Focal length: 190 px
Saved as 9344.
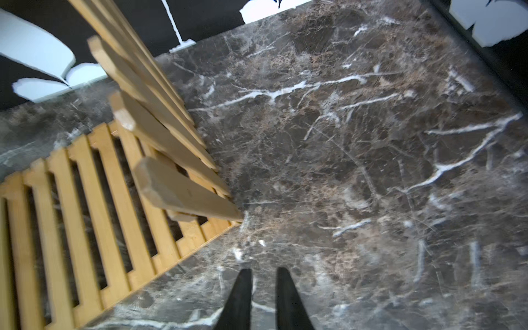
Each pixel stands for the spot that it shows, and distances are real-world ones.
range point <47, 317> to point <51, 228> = 9.1 cm
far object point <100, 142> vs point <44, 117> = point <44, 117>
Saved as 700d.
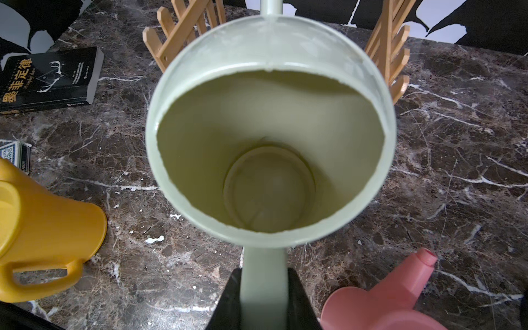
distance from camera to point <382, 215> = 30.1 cm
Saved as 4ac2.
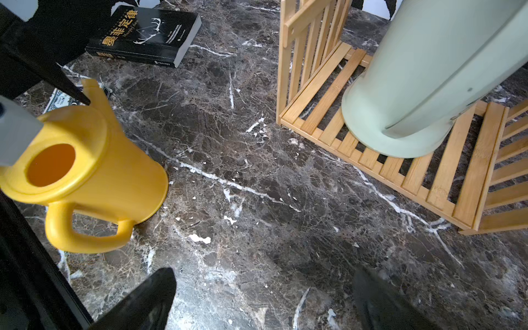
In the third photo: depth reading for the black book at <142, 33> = 40.0 cm
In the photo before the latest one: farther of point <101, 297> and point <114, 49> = point <114, 49>
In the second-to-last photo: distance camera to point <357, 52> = 7.2 cm
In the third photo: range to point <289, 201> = 26.2 cm
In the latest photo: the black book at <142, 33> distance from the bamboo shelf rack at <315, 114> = 40.6 cm
